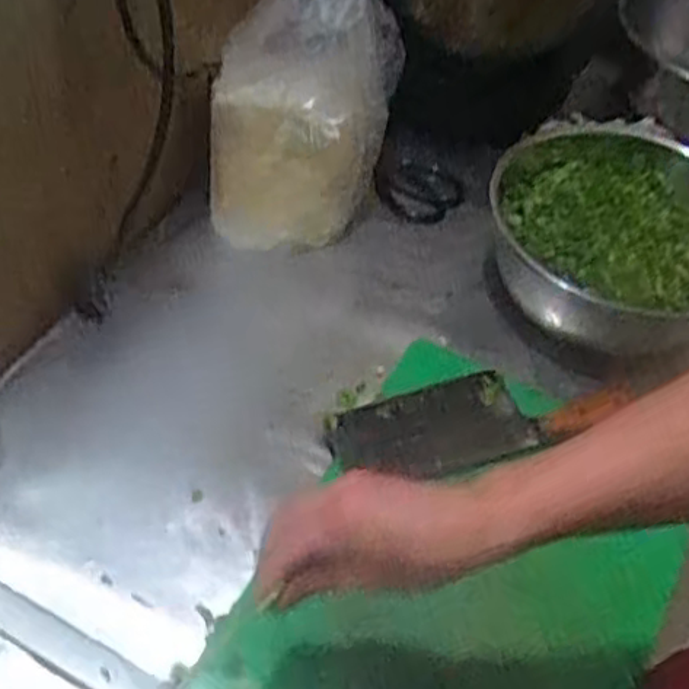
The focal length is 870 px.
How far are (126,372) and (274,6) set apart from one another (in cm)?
38.7

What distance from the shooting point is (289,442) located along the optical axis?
0.850 m

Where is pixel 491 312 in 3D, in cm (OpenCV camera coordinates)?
(15.5, -3.3, 93.8)

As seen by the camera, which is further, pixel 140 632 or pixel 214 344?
pixel 214 344

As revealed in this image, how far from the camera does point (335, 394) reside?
0.895 metres

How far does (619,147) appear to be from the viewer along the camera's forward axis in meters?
1.065

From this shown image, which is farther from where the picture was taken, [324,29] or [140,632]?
[324,29]

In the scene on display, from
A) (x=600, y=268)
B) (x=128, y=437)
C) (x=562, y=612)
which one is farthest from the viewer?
(x=600, y=268)

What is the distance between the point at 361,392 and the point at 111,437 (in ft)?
0.837

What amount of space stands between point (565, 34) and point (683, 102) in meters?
0.184

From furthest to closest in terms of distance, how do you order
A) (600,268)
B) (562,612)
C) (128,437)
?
(600,268), (128,437), (562,612)

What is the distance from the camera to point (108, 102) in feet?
2.628

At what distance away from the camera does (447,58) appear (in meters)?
1.047

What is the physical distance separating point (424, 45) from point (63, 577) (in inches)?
26.97

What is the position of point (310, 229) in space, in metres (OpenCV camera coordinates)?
(-0.039, -0.131, 1.009)

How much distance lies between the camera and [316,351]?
0.914m

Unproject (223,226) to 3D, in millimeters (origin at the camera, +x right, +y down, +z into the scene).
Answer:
(-134, -129, 966)

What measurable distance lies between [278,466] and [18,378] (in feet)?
0.920

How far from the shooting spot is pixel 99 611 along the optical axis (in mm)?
731

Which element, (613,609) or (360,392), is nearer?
(613,609)

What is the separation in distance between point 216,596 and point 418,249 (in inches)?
17.03

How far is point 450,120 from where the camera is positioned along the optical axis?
109.6cm

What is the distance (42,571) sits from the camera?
0.733 meters
